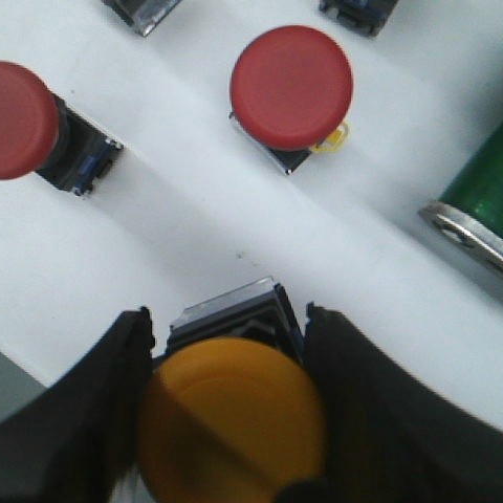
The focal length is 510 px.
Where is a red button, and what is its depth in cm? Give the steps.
Position in the image: (292, 75)
Endpoints: (291, 26), (291, 149)
Size in the image = 149 - 26 = 123 px
Actual size ~ 3.8 cm
Depth = focal length * actual size / size in the image = 510 * 3.8 / 123 = 15.8 cm
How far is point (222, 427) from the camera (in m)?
0.10
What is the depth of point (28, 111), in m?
0.17
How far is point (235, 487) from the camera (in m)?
0.10
